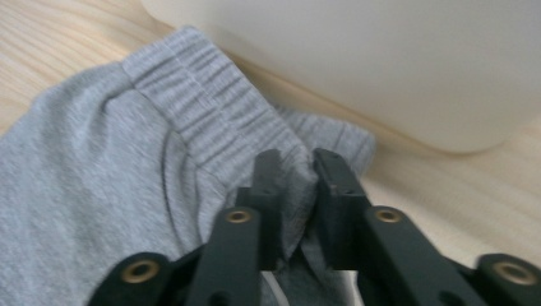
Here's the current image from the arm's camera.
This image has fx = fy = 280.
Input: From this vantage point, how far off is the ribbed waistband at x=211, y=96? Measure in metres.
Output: About 0.127 metres from the camera.
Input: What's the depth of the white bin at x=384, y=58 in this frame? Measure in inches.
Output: Somewhere near 4.3 inches.
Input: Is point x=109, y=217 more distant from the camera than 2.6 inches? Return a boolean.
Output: true
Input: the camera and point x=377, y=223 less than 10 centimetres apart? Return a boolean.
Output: true
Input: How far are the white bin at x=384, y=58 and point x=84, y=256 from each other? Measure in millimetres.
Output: Around 135 millimetres, point to point.
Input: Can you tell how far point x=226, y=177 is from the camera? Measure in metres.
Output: Somewhere near 0.106 metres.
